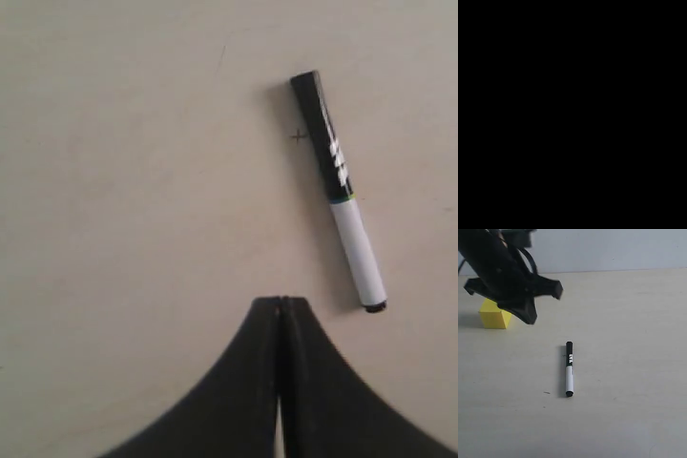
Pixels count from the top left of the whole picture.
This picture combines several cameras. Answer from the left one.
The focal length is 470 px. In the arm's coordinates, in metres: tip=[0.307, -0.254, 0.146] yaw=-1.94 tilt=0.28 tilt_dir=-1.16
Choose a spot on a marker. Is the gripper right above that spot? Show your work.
Marker: at (339, 189)
Spot straight below the gripper: (226, 217)
Offset right in the picture ≈ 0.065 m
Offset up in the picture ≈ 0.017 m
Picture right, in the arm's axes = (cos(yaw), sin(yaw)) = (cos(-1.94), sin(-1.94)) = (-0.361, -0.933)
Picture up, in the arm's axes = (-sin(yaw), cos(yaw)) = (0.933, -0.361)
Move = offset right × picture right + offset up × picture up = 0.065 × (-0.361, -0.933) + 0.017 × (0.933, -0.361) = (-0.008, -0.067) m
New position = tip + move = (0.307, -0.254) + (-0.008, -0.067) = (0.299, -0.321) m
Length of the move = √((-0.008)² + (-0.067)²) = 0.067 m
Lined up (within 0.02 m)? 0.067 ≥ 0.02, so no
